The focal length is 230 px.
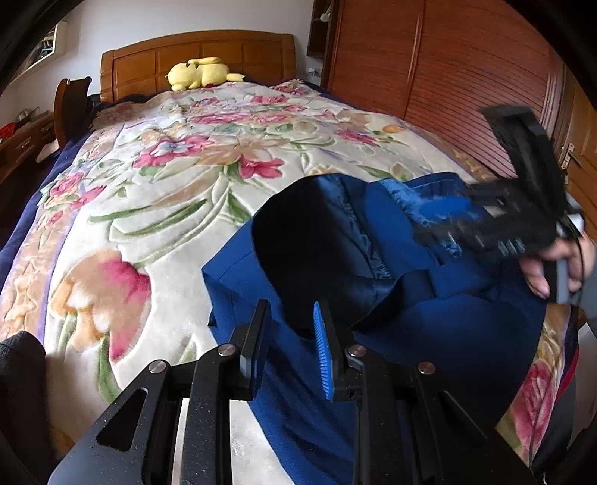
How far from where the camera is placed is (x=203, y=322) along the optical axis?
0.600 feet

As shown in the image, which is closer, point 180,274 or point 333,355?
point 333,355

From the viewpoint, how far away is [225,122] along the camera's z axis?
2.144 feet

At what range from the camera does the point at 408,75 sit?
76.8 cm

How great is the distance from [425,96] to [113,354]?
49.95 inches

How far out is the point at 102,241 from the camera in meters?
0.233

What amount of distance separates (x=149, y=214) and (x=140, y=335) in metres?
0.186

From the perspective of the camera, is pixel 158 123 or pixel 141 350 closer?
pixel 141 350

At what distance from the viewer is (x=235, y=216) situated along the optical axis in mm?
298

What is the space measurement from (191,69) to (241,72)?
0.428 meters

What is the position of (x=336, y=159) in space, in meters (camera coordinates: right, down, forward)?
(0.094, -0.197, 0.463)

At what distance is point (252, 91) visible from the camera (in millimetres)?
1035

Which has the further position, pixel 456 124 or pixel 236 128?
pixel 456 124

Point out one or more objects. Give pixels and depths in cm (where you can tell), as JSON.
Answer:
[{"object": "blue garment", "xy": [428, 317]}, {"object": "floral blanket", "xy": [187, 179], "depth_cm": 35.6}, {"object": "yellow plush toy", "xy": [200, 73], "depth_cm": 95.6}, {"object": "headboard", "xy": [209, 49]}, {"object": "bed", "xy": [34, 209]}]

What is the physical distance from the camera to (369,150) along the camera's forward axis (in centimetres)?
54.9

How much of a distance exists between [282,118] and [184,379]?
0.804 meters

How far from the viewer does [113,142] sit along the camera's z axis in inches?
21.20

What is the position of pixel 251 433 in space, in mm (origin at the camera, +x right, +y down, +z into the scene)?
(-29, 130, 123)
